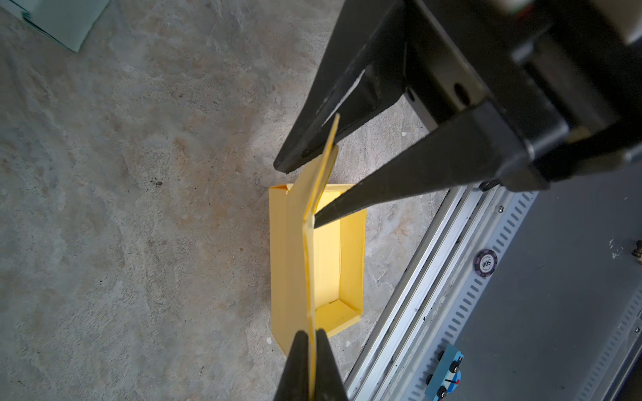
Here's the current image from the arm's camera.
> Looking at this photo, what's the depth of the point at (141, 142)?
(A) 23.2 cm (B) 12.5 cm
A
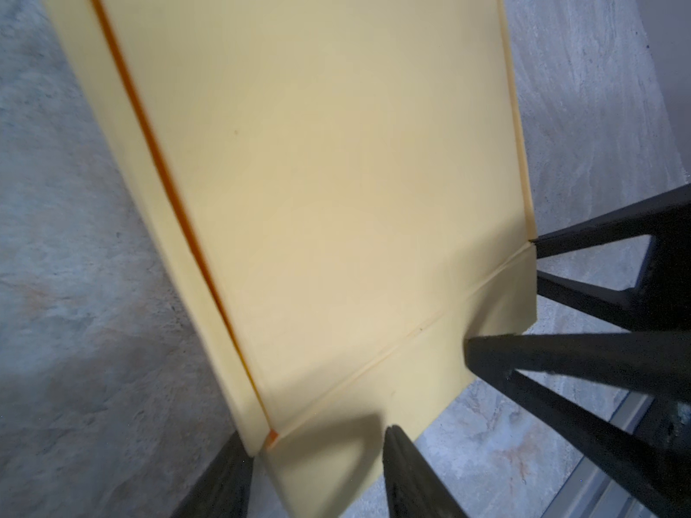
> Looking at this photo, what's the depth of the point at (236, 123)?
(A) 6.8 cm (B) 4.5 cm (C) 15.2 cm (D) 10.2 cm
A
